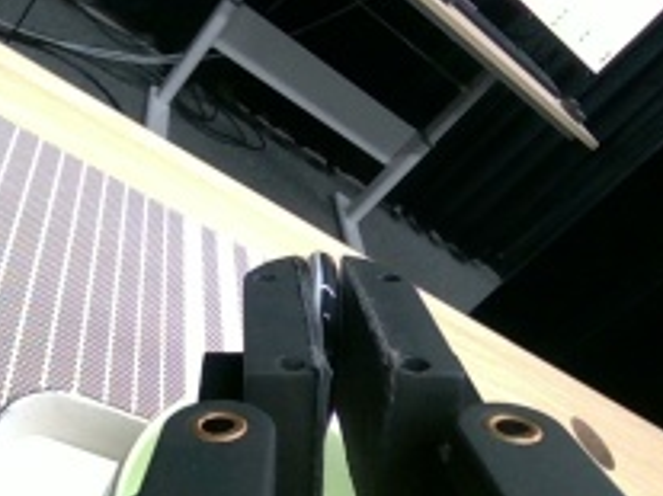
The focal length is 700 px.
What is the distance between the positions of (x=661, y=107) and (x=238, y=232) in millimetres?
2546

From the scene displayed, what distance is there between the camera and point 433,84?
2331 millimetres

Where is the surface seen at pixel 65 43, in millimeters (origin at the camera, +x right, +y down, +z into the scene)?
(-757, -584, 1924)

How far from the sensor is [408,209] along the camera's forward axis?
279.0 cm

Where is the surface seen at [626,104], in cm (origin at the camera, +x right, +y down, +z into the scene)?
(104.0, -51.2, 260.9)

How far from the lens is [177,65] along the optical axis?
1989 mm

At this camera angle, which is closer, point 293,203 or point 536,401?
point 536,401

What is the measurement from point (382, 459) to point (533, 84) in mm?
1861

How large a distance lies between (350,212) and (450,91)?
511mm

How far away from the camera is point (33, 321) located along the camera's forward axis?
10.42 inches

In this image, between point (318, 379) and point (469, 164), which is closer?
point (318, 379)

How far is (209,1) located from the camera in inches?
88.25

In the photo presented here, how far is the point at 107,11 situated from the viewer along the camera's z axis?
7.257ft

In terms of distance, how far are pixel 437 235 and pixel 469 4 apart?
1055 millimetres

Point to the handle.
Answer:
[321, 305]

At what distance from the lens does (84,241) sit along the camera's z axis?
32.0 centimetres

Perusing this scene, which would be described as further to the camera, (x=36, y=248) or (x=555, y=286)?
(x=555, y=286)

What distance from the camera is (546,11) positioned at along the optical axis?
6.820 ft
